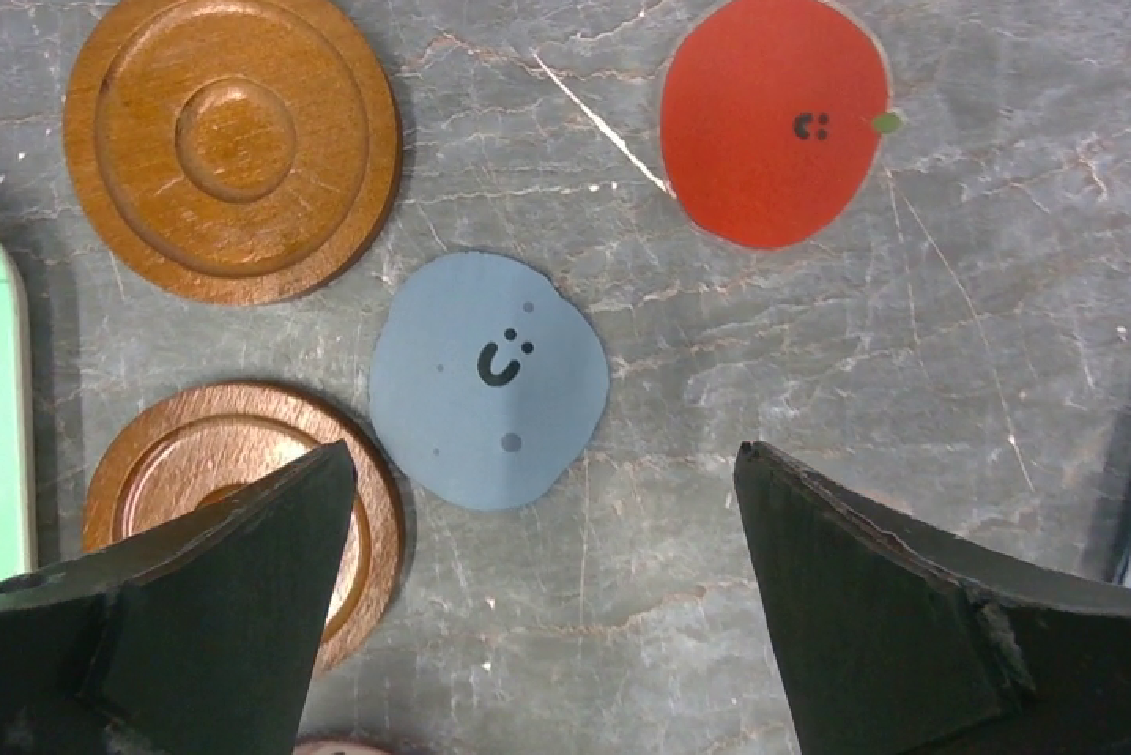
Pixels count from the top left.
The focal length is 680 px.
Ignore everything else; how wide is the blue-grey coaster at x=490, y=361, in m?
Looks like 0.081 m.

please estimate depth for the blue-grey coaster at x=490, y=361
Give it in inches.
9.3 in or so.

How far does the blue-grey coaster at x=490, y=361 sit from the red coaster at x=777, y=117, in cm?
~12.9 cm

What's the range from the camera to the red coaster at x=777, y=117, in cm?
About 23.2 cm from the camera.

